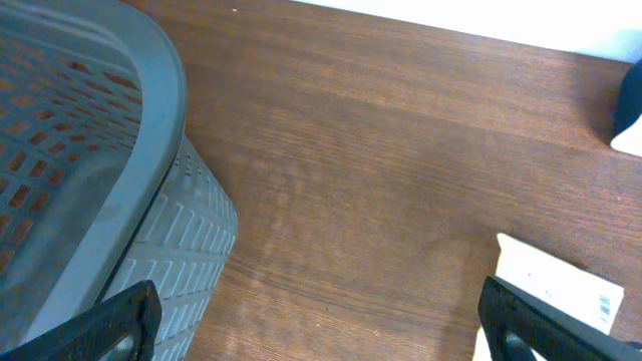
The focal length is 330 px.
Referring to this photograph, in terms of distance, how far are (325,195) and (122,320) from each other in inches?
13.76

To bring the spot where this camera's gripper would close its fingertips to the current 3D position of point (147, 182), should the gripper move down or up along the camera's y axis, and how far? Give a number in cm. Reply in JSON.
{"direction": "up", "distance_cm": 3.3}

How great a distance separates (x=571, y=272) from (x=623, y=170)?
0.166 meters

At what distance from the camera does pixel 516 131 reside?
0.435 meters

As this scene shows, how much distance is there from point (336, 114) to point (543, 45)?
32.2 centimetres

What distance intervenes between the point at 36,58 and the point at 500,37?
21.45 inches

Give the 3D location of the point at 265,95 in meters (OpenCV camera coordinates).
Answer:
(-0.083, -0.124, 0.473)

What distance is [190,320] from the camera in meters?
0.323

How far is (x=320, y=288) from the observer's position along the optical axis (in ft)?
1.275

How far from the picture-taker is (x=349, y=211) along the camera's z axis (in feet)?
1.361

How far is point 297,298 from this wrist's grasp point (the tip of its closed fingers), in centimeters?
31.1

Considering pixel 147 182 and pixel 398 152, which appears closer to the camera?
pixel 147 182

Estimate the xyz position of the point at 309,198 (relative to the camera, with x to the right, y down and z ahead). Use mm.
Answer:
(-17, 21, 423)

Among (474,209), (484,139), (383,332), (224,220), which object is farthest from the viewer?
(484,139)

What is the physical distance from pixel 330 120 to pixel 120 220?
1.153ft

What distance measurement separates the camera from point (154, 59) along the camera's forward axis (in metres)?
0.149

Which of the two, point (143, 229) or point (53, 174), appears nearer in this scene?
point (143, 229)

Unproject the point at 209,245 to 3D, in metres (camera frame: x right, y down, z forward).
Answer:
(-0.104, 0.058, 0.298)

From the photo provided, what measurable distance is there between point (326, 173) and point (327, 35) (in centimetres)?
22.4

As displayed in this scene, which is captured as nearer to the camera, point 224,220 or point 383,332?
point 224,220

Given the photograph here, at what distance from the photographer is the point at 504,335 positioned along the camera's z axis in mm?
83

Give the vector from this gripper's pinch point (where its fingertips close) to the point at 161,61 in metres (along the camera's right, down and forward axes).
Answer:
(-0.073, -0.089, 0.054)

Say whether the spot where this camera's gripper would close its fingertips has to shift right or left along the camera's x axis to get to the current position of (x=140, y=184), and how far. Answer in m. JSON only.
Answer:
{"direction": "left", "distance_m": 0.075}

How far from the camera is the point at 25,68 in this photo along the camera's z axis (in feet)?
0.825

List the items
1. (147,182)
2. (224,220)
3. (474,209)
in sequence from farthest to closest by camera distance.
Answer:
(474,209) > (224,220) > (147,182)

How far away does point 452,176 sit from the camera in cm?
42.1

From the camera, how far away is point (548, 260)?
36.6 centimetres
